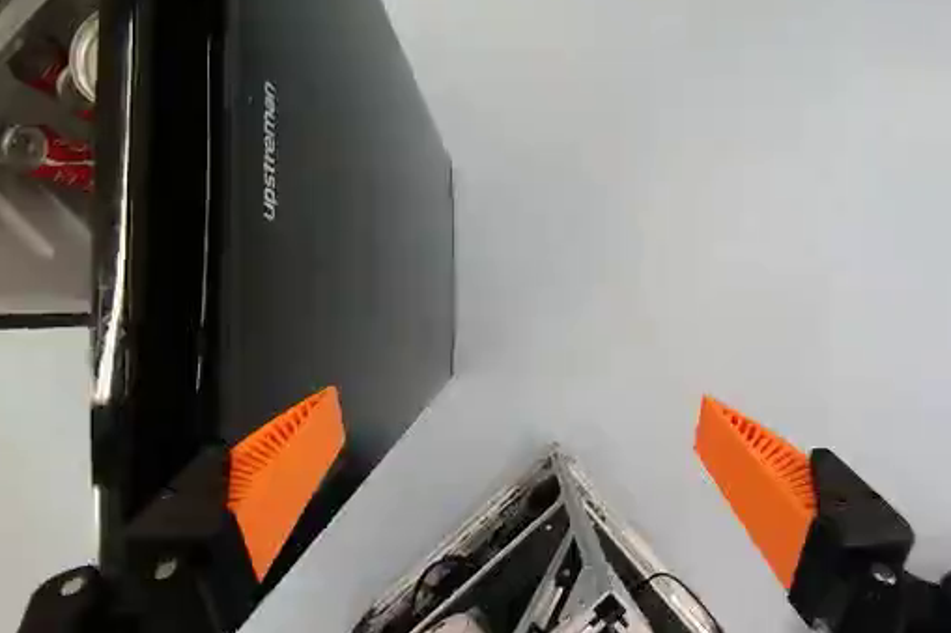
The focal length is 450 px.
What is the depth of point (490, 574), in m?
0.651
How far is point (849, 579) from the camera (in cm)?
10.4
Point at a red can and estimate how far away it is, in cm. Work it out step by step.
Location: (34, 150)
Edges: (41, 178), (56, 132)
Apparent size = √((56 − 41)² + (178 − 132)²) = 48 px
Physical size ≈ 5.1 cm
Distance from the camera = focal length × physical size / apparent size = 450 × 5.1 / 48 = 47.8 cm
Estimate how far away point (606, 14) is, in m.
0.984
